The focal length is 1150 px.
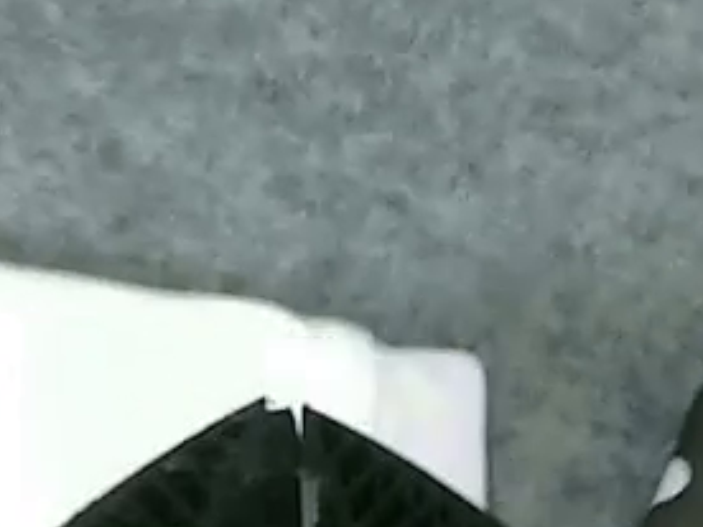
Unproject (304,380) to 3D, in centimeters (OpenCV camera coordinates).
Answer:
(-0.7, 1.7, 16.3)

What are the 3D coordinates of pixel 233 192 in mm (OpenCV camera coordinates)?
(-16, -10, 161)

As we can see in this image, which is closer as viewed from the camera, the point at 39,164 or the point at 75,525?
the point at 75,525

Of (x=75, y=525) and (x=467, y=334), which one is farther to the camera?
(x=467, y=334)

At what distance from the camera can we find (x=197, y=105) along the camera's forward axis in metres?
0.16

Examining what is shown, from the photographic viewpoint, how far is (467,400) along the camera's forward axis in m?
0.17

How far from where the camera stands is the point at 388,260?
16.5cm

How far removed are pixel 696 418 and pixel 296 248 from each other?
0.06 meters

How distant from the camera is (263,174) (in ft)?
0.53

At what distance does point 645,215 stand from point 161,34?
0.07m

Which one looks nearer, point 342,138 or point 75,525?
point 75,525

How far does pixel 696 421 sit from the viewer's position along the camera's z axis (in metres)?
0.17

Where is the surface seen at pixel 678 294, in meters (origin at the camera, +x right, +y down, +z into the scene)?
(0.049, 0.005, 0.172)

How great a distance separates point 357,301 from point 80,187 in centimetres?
4.1

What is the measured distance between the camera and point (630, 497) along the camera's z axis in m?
0.17

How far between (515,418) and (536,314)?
1.6cm

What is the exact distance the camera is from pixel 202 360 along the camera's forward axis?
16.2 centimetres

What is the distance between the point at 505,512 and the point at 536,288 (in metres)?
0.03

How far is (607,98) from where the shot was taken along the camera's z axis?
0.17 meters

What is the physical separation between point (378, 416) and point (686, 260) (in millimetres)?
52

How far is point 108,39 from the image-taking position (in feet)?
0.52
